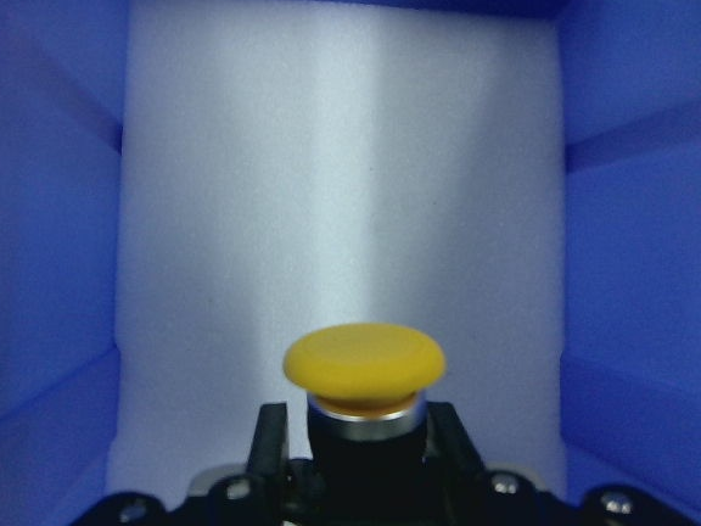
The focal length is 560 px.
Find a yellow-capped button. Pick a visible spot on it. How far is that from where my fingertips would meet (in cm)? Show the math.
Where the fingertips would meet: pixel (356, 441), depth ≈ 16.0 cm
Yellow-capped button: pixel (362, 367), depth ≈ 13.6 cm
Ahead = object depth − fingertip depth = 13.6 − 16.0 = -2.4 cm
Right of the fingertips ≈ 0.0 cm
Down from the fingertips ≈ -2.7 cm
Straight-line distance = √(ahead² + right² + down²) = √((-2.4)² + 0.0² + (-2.7)²) = 3.6 cm
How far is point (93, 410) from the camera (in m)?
0.182
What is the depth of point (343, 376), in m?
0.134
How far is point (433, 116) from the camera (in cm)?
22.7
